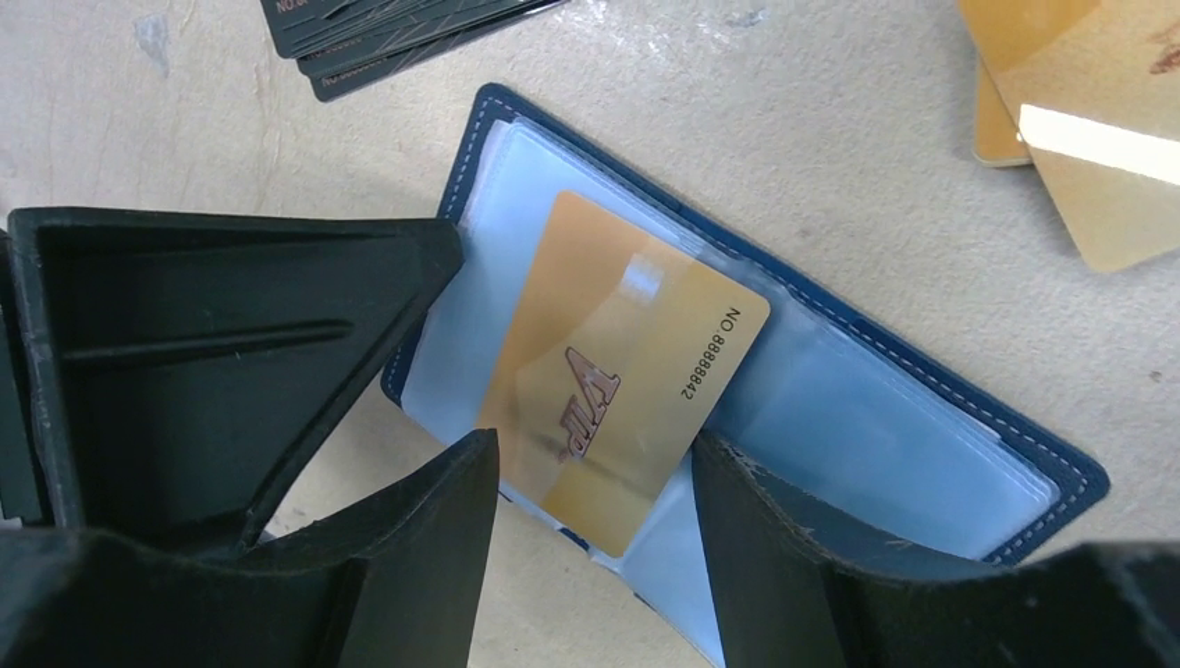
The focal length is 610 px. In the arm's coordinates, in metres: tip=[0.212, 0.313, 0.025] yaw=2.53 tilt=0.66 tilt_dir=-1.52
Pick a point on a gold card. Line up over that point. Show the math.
Gold card: pixel (636, 326)
Spot straight below the gripper: (604, 438)
Offset right in the image ≈ 0.008 m
Offset up in the image ≈ 0.030 m
Image right, in the arm's axes = (cos(yaw), sin(yaw)) = (cos(2.53), sin(2.53)) = (-0.819, 0.574)
Image up, in the arm's axes = (-sin(yaw), cos(yaw)) = (-0.574, -0.819)
Move = offset right · image right + offset up · image up = 0.008 · (-0.819, 0.574) + 0.030 · (-0.574, -0.819) = (-0.024, -0.020) m
New position = tip + move = (0.212, 0.313) + (-0.024, -0.020) = (0.188, 0.293) m
Distance to move = √((-0.024)² + (-0.020)²) = 0.031 m
Lined up already (within 0.02 m)? 0.031 ≥ 0.02, so no
